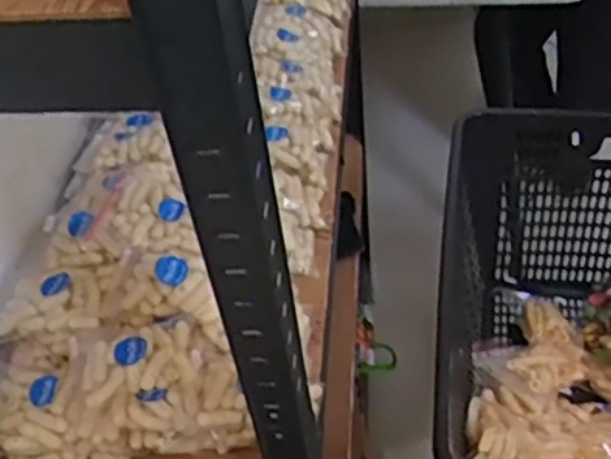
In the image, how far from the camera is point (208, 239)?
436 mm

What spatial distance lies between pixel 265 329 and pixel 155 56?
20.6cm

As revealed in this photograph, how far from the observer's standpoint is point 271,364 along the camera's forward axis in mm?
527

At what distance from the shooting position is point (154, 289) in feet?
2.34

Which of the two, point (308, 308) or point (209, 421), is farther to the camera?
point (308, 308)

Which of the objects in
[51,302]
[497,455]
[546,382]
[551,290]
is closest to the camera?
[51,302]

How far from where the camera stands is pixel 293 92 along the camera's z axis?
91.6 centimetres

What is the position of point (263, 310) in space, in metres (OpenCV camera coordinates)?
(-0.025, 0.050, 0.489)

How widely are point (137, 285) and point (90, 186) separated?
7.34 inches

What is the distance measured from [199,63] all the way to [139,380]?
37.2 centimetres

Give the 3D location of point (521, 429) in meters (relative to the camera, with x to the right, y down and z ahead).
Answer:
(0.259, 0.239, 0.922)

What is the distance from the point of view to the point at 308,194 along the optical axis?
85.3 centimetres

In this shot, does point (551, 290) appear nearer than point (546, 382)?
No

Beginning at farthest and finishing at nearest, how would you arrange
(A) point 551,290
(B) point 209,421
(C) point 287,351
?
(A) point 551,290 → (B) point 209,421 → (C) point 287,351

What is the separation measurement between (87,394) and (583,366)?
0.69 m

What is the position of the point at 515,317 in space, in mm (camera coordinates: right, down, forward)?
(309, 130, 1145)

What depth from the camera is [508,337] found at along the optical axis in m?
1.12

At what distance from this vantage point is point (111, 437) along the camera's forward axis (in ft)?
2.19

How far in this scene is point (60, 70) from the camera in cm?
36.3

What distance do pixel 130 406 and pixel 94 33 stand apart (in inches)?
15.59

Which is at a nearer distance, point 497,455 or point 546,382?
point 497,455

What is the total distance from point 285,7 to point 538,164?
0.40 meters

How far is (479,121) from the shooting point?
1039 millimetres
